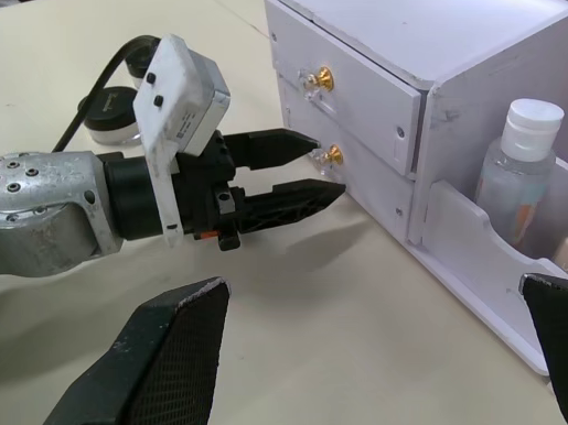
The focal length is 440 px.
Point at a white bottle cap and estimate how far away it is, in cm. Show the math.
Location: (533, 122)
Opposite edges: (522, 160), (539, 100)
Size in pixels = √((539 − 522)² + (160 − 100)²) = 62 px
Actual size ≈ 2.5 cm
Depth = focal length × actual size / size in pixels = 440 × 2.5 / 62 = 17.7 cm
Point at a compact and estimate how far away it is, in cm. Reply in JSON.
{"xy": [109, 121], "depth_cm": 35.4}
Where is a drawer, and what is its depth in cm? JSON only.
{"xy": [384, 193], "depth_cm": 26.8}
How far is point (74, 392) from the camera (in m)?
0.06
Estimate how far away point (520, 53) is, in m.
0.20
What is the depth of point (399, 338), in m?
0.24
